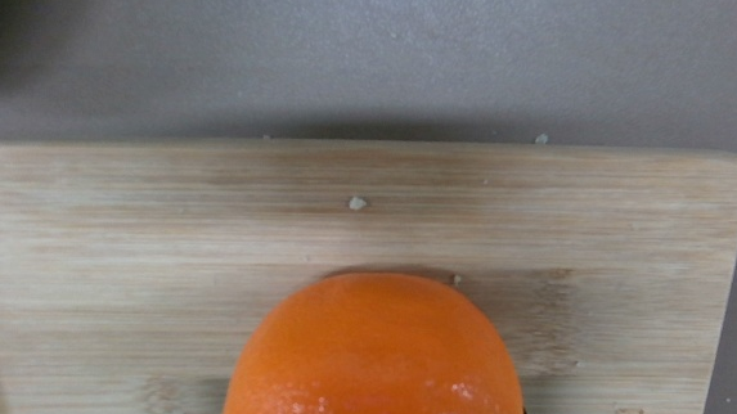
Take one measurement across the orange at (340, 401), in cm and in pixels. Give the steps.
Physical size ≈ 6.8 cm
Edges: (225, 401), (521, 401)
Size in the image = 521 − 225 = 296 px
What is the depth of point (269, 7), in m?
0.140
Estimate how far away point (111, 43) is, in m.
0.141
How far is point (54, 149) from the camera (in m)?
0.137
